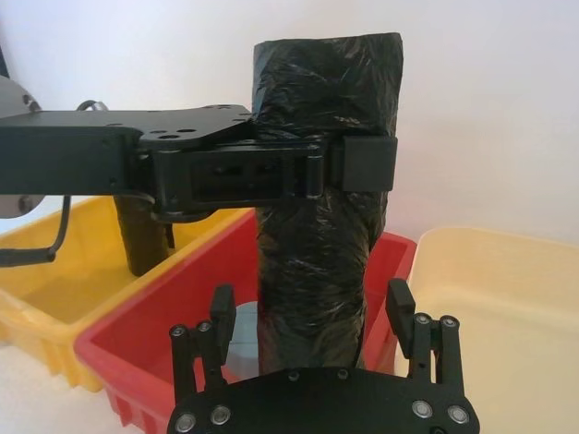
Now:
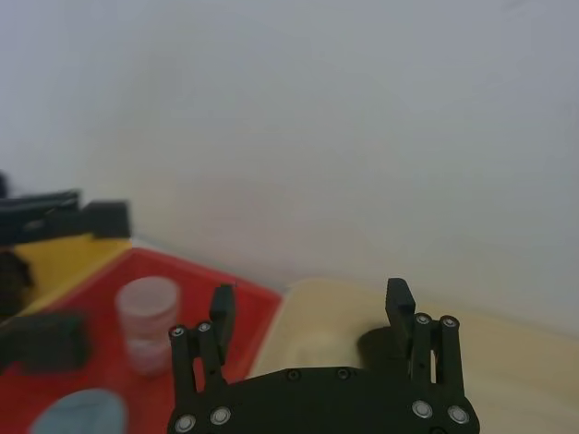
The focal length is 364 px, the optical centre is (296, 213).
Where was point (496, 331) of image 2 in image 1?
out of view
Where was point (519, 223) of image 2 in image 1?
out of view
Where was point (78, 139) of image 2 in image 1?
hidden
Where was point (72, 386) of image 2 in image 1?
hidden
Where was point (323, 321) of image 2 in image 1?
[455, 276]
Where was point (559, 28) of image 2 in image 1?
out of view
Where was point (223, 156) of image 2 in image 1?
hidden
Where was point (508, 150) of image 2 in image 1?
out of view
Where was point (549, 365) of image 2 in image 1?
out of view
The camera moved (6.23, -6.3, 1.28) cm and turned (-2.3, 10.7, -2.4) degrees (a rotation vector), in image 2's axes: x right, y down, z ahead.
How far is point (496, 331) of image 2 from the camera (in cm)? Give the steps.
Same point in image 1: out of view, so can't triangulate
Depth by eye ≈ 35.9 cm
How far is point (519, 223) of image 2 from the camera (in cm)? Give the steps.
Same point in image 1: out of view, so can't triangulate
Depth by eye ≈ 33.1 cm
